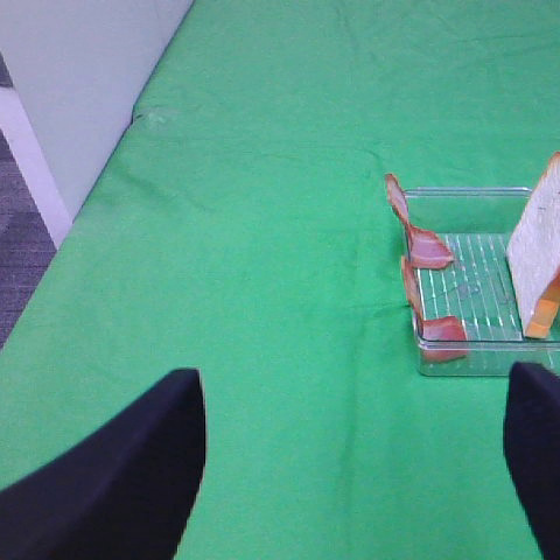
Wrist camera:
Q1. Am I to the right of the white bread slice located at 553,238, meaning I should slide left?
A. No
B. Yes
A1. A. No

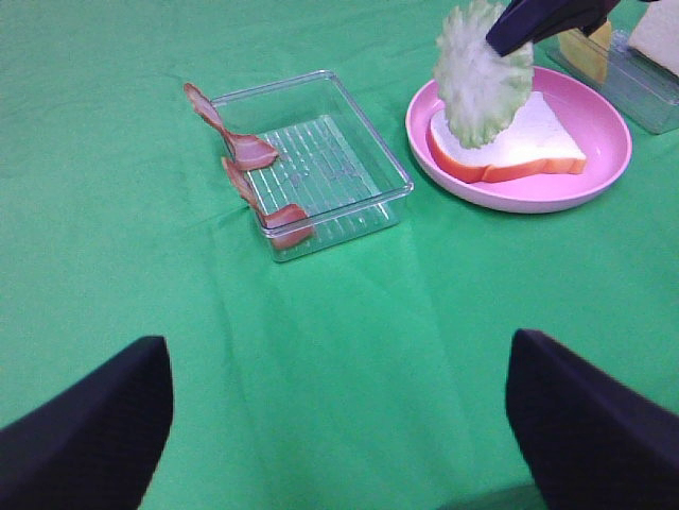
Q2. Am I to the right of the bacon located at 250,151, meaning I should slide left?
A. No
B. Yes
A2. B. Yes

